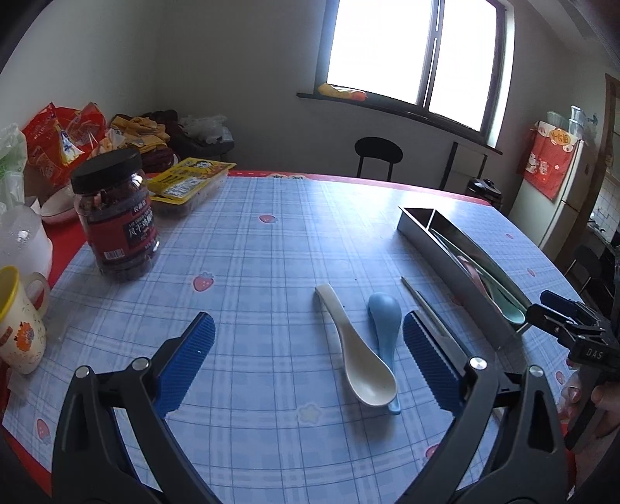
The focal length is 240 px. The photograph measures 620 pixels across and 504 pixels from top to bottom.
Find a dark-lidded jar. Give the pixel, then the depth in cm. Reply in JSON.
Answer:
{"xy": [116, 217], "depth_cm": 18.8}

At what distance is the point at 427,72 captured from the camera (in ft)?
3.520

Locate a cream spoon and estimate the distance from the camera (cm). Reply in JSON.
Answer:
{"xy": [357, 349], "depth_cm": 18.7}

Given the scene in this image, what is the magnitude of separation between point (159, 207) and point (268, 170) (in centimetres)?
97.4

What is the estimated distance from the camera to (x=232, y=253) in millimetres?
297

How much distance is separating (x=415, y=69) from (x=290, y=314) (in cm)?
161.1

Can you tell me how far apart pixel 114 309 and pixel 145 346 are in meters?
0.068

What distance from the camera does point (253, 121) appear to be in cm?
106.8

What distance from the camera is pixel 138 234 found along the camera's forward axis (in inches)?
8.56

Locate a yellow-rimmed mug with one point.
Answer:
(19, 322)

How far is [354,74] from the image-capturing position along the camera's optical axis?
3.563 ft

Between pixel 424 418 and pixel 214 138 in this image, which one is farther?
pixel 214 138

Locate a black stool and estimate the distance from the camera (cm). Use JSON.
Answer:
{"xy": [378, 151], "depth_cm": 108.0}

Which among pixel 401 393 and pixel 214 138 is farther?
pixel 214 138

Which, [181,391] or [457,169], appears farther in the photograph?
[457,169]

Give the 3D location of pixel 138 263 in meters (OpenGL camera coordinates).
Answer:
(-0.203, -0.018, -0.230)

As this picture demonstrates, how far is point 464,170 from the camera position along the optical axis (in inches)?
54.60

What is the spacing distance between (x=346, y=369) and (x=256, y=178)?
1.469 feet

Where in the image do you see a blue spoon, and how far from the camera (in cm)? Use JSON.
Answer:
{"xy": [386, 322], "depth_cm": 22.0}

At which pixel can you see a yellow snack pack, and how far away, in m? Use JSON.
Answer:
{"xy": [190, 182], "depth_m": 0.363}

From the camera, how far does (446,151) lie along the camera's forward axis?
1.296 m

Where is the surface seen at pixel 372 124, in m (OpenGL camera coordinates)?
(0.345, 0.685, -1.159)

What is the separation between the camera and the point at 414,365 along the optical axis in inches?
7.69
